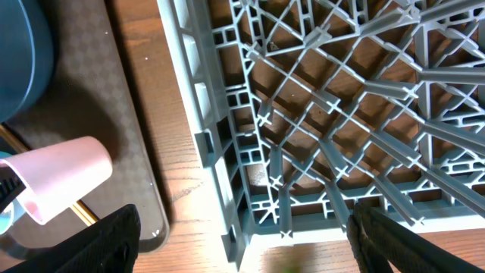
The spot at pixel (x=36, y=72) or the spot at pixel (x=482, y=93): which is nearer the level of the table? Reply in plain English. It's the spot at pixel (x=482, y=93).
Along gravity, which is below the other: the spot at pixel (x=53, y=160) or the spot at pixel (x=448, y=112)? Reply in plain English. The spot at pixel (x=448, y=112) is lower.
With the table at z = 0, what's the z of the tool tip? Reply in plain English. The drop is 20.2 cm.
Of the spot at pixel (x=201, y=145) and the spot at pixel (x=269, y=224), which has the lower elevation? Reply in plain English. It's the spot at pixel (x=269, y=224).
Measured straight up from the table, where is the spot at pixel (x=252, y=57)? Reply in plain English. Its height is 1.7 cm.
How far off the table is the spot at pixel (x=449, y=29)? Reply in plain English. It's 2.0 cm up.
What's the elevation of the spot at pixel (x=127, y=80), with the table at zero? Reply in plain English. Its height is 0.0 cm.
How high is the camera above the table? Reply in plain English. The camera is at 28.3 cm.
